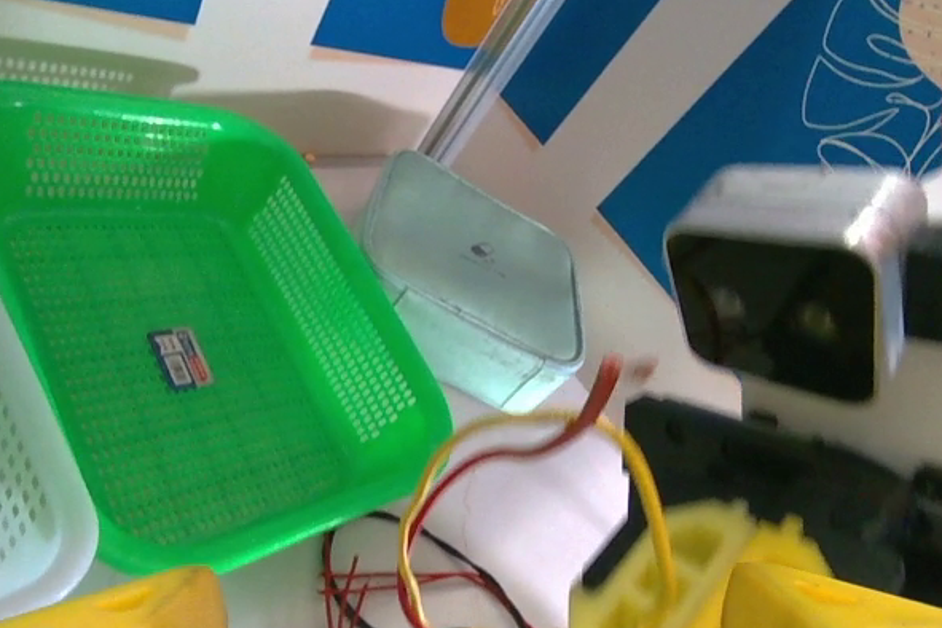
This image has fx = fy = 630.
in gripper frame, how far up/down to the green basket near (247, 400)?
down: 6.7 inches

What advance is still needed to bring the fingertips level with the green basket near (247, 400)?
about 14.4 inches

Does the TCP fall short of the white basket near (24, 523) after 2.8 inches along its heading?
yes

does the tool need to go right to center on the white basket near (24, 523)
no

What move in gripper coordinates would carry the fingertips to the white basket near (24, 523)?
left: 8.7 inches, then down: 5.3 inches, then forward: 6.9 inches

